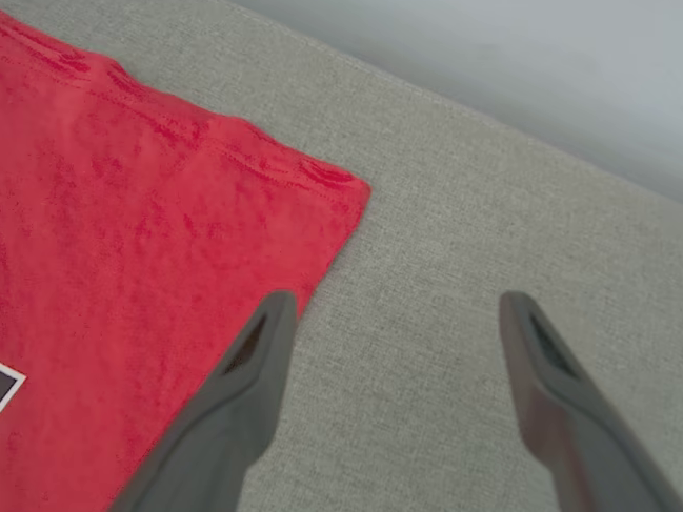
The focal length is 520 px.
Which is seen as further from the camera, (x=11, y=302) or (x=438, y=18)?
(x=438, y=18)

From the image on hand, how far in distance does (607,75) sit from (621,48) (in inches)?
1.04

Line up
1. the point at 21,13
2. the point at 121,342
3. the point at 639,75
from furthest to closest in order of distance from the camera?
the point at 639,75, the point at 21,13, the point at 121,342

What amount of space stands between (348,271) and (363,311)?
21 mm

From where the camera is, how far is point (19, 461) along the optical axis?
8.65 inches

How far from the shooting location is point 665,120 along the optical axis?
14.95 inches

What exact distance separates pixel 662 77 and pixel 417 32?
0.621 feet

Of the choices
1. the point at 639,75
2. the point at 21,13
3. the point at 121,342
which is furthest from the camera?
the point at 639,75

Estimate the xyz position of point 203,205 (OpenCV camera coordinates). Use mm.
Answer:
(-66, -25, 260)

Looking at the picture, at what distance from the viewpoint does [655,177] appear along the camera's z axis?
0.439 m

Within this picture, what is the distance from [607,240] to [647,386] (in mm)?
82

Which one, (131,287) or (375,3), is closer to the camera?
(131,287)

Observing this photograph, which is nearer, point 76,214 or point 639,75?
point 76,214

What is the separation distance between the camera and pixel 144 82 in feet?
0.930

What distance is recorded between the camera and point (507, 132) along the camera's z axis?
29.7 centimetres

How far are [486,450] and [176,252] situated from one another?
173 mm

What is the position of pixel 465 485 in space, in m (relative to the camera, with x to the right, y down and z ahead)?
(0.057, 0.106, 0.228)

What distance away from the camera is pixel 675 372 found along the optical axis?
25.4cm

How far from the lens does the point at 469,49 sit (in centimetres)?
41.3

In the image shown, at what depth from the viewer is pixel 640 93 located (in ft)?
1.214

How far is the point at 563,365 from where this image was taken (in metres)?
0.082

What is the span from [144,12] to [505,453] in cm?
30.4

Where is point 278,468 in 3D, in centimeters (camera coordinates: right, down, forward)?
(-2.7, 9.3, 22.5)
